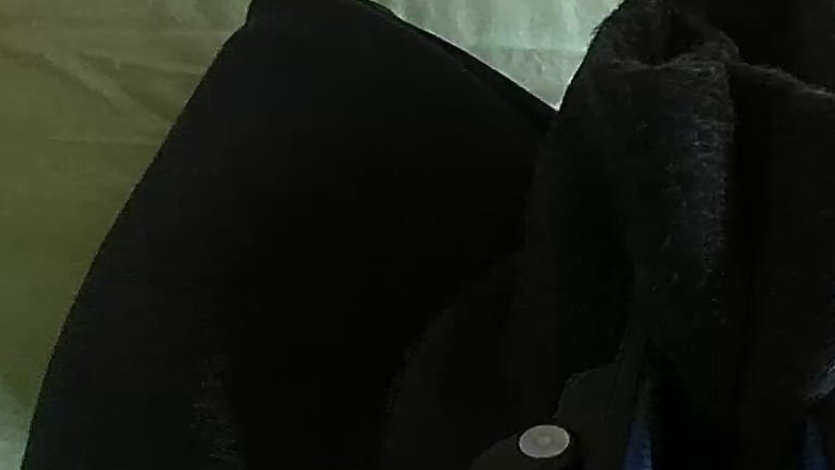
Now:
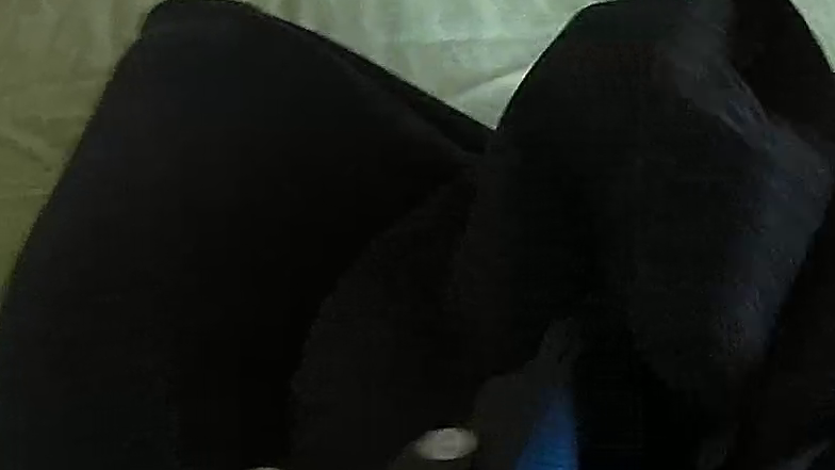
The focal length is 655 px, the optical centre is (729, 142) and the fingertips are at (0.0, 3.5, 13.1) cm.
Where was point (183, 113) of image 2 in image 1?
[295, 99]
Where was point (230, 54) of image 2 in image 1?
[351, 49]
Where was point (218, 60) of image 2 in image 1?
[333, 59]
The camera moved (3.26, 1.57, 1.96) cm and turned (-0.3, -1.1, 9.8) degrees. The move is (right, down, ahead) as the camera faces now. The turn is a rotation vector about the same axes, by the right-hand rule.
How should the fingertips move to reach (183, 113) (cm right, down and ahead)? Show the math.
Same point in image 1: (295, 99)
Lens distortion: too large to triangulate
Depth by eye ≈ 13.3 cm
Right of the camera ≈ -15.0 cm
Down from the camera ≈ -0.8 cm
From the fingertips = (right, down, depth) - fingertips = (-15.0, -0.8, 13.3) - (0.0, 3.5, 13.1) = (-15.0, -4.3, 0.2) cm
Would closing now pinch that exact spot? no
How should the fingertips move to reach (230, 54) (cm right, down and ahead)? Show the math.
Same point in image 1: (351, 49)
Lens distortion: too large to triangulate
Depth by eye ≈ 14.2 cm
Right of the camera ≈ -13.9 cm
Down from the camera ≈ -2.4 cm
From the fingertips = (right, down, depth) - fingertips = (-13.9, -2.4, 14.2) - (0.0, 3.5, 13.1) = (-13.9, -5.9, 1.1) cm
Would closing now pinch that exact spot? no
